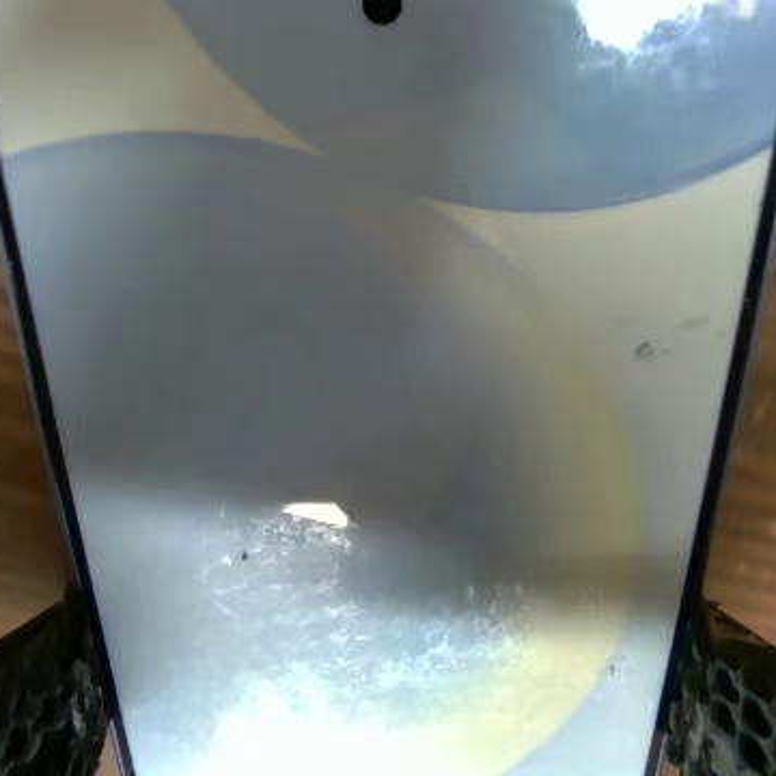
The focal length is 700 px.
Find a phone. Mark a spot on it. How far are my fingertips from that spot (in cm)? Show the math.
Where the fingertips would meet: at (393, 637), depth ≈ 9.5 cm
Phone: at (386, 218), depth ≈ 6.7 cm
Forward = object depth − fingertip depth = 6.7 − 9.5 = -2.8 cm
Right of the fingertips ≈ 0.0 cm
Down from the fingertips ≈ -5.0 cm
Total distance = √(forward² + right² + down²) = √((-2.8)² + 0.0² + (-5.0)²) = 5.7 cm
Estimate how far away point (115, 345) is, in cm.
7.2
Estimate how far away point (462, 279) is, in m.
0.07
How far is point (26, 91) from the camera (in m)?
0.06
